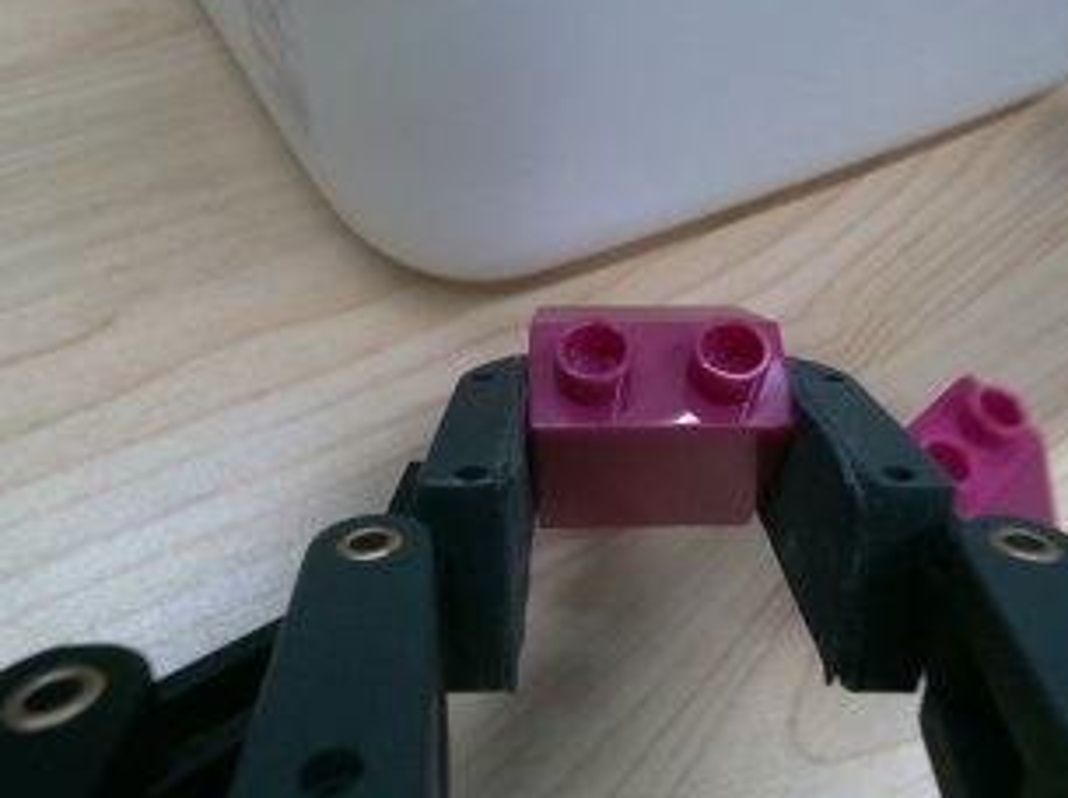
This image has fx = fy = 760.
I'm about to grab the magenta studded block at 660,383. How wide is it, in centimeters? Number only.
3.1
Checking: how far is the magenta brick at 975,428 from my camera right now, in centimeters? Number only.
11.9
